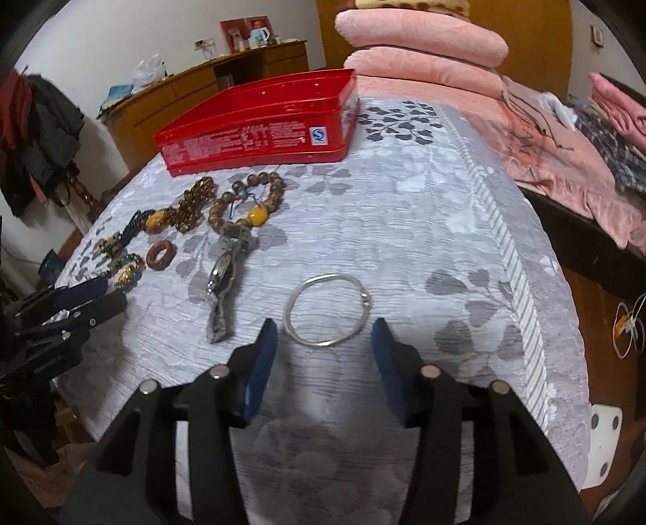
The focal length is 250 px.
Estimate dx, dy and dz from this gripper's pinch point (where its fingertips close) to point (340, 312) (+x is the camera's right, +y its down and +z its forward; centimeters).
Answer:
(0.7, -1.0, 0.6)

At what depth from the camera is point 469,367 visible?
0.338 ft

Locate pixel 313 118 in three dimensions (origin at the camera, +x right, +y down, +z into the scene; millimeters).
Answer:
(-10, -136, 203)

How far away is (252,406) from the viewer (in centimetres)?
6.9

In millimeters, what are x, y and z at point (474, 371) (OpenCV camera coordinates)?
(76, 54, 101)

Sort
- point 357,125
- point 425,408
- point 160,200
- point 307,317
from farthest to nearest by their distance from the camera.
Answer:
point 357,125, point 160,200, point 307,317, point 425,408

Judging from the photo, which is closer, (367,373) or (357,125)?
(367,373)

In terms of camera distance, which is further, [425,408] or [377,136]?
[377,136]

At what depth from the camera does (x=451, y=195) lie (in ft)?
0.612

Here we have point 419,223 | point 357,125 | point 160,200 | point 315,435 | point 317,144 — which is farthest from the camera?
point 357,125

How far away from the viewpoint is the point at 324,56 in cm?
294.3

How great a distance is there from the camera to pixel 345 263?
0.513 feet

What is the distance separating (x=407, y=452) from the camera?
0.083 meters

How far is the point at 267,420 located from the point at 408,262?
0.121m

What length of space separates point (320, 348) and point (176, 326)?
9.8cm

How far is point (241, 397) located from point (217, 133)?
25.9cm

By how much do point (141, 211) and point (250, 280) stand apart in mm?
197

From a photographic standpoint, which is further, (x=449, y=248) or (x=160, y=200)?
(x=160, y=200)

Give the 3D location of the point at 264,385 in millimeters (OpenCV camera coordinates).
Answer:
(-23, 46, 85)

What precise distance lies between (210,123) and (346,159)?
0.154 metres

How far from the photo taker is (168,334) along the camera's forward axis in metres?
0.136

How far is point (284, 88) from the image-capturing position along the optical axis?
360 mm

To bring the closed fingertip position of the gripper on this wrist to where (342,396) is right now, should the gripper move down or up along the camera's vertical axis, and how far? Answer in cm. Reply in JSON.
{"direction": "down", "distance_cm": 2.5}

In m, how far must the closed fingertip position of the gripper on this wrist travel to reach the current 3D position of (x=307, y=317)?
0.015

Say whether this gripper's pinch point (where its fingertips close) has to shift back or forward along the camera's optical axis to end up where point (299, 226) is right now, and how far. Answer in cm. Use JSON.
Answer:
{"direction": "forward", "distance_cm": 5.3}

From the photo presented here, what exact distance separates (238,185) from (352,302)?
0.527ft

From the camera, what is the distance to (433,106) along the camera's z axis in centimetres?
34.8
